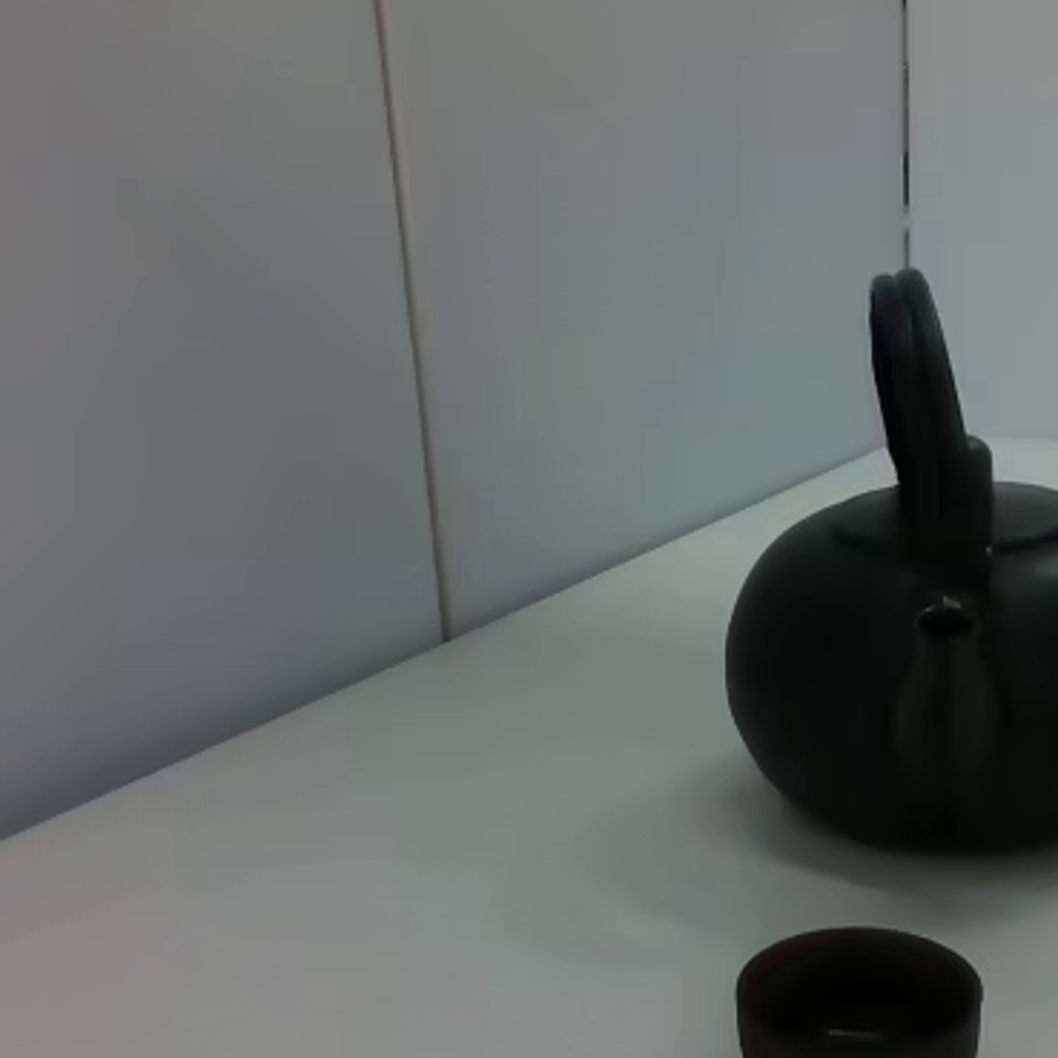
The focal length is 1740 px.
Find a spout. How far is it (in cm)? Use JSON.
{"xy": [944, 729], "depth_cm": 44.5}
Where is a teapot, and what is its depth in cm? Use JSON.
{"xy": [964, 655], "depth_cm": 43.6}
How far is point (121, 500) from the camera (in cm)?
56.7
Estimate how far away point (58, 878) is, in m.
0.52
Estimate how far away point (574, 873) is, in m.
0.49
